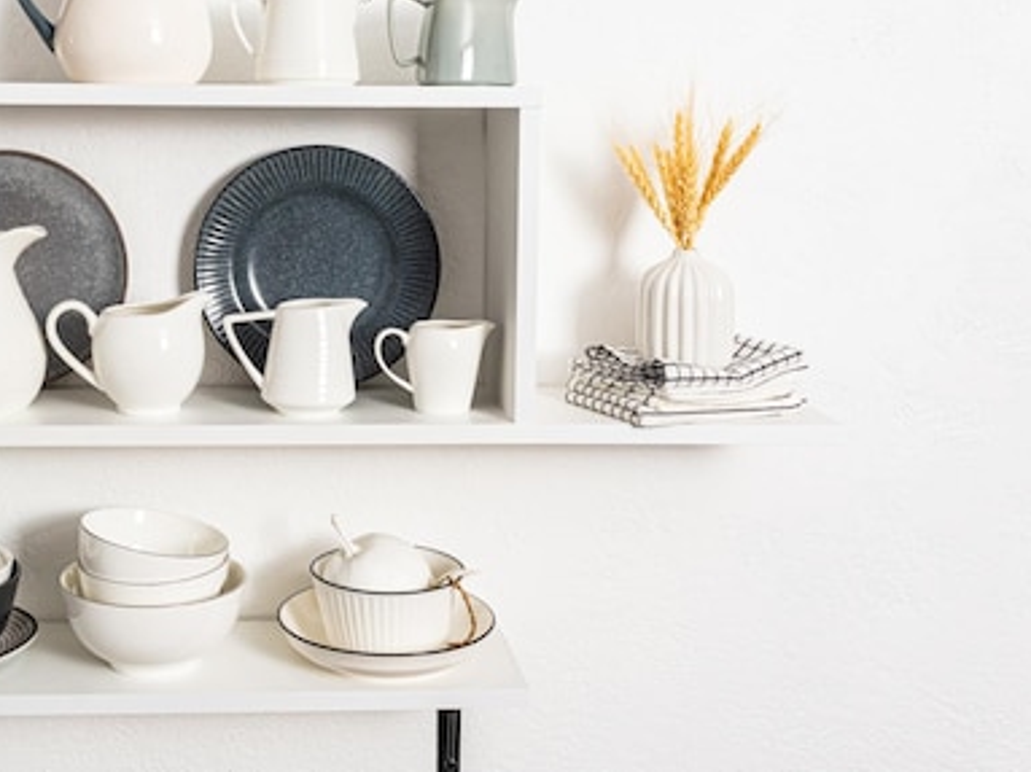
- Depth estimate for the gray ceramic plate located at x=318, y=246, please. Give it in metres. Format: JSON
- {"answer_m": 2.14}
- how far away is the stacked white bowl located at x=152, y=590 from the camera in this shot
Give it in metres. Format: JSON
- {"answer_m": 2.01}
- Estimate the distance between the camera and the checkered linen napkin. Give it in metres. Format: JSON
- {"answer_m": 2.04}
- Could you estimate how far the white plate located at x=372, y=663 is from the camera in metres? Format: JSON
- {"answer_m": 2.01}
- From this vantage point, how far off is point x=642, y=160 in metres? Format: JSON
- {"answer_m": 2.18}
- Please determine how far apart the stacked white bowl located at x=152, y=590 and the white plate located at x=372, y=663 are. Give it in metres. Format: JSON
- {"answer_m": 0.20}
